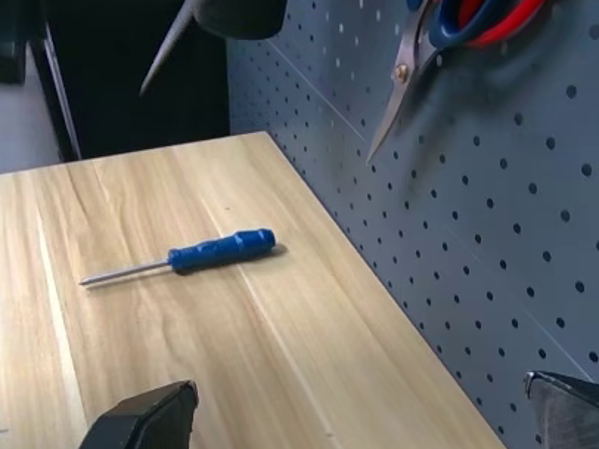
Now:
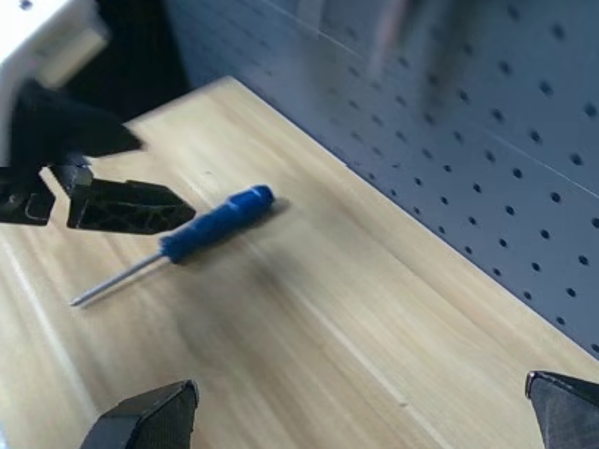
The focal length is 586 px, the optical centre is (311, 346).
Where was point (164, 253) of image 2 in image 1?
[169, 262]
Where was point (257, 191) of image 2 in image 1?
[262, 233]
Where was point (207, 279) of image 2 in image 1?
[199, 294]
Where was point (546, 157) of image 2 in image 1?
[487, 262]
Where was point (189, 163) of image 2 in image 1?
[213, 196]
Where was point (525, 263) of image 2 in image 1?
[461, 346]
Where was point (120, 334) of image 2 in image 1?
[112, 318]
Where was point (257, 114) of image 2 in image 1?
[283, 172]
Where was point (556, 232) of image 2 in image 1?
[486, 325]
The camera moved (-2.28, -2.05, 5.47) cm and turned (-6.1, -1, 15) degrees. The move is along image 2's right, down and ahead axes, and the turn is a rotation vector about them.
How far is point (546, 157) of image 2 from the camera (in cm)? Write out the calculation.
Match in image 1: (487, 262)
Lens distortion: small
With the camera's turn undone = (487, 262) rotated by (6.1, 1, -15) degrees = (466, 151)
Shift in x = 466 - 546 = -80 px
Pixels from centre = 466 - 311 = 155 px
Depth = (focal length * move right - pixels from centre * move ahead) / shift = (586 * (-2.28) - 155 * 5.47) / (-80) = (-1336.08 - 847.85) / (-80) = -2183.93 / (-80) = 27.3 cm
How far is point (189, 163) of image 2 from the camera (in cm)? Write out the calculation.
Match in image 1: (213, 196)
Lens distortion: small
With the camera's turn undone = (213, 196) rotated by (6.1, 1, -15) degrees = (176, 159)
Shift in x = 176 - 189 = -13 px
Pixels from centre = 176 - 311 = -135 px
Depth = (focal length * move right - pixels from centre * move ahead) / shift = (586 * (-2.28) - (-135) * 5.47) / (-13) = (-1336.08 - (-738.45)) / (-13) = -597.63 / (-13) = 46.0 cm
